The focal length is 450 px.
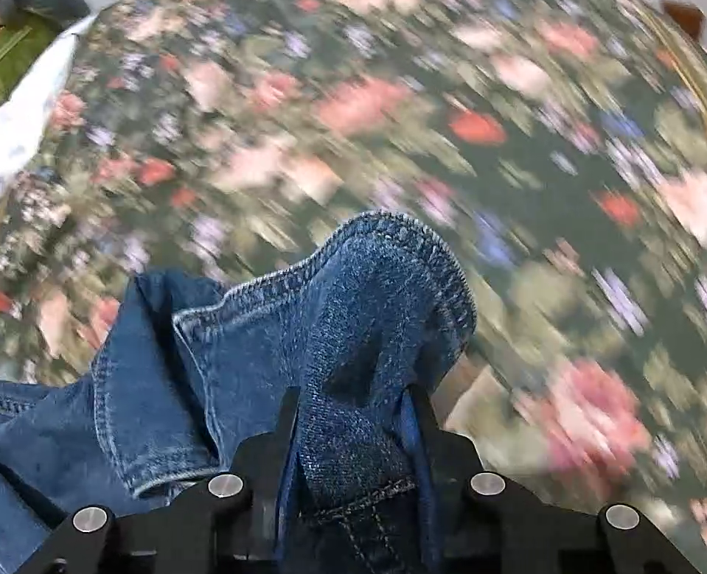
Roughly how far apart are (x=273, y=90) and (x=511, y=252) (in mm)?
299

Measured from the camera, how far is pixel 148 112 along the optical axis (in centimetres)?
38.3

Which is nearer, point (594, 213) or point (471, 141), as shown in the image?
point (594, 213)

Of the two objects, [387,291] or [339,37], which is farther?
[339,37]

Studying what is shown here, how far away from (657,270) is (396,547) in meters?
0.18

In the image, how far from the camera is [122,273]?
0.845 feet

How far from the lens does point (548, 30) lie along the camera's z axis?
290 millimetres

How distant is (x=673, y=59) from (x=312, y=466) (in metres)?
0.38

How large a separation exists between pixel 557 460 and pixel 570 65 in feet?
0.83

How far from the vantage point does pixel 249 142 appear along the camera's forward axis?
0.29m

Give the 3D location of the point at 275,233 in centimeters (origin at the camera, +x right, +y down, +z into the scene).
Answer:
(-3.8, -2.6, 21.6)

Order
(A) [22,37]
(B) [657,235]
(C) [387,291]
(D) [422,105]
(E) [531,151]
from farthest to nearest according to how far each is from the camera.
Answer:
(A) [22,37]
(D) [422,105]
(E) [531,151]
(B) [657,235]
(C) [387,291]

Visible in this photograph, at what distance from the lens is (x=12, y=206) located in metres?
0.37

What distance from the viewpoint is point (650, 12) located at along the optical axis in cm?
31.7

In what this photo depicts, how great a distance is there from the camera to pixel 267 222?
0.22 metres

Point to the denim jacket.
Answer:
[172,385]

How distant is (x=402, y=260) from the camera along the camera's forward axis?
0.356 ft

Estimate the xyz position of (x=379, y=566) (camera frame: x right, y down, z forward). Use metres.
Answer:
(0.007, 0.071, 0.099)

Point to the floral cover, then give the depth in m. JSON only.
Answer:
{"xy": [422, 135], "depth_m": 0.237}
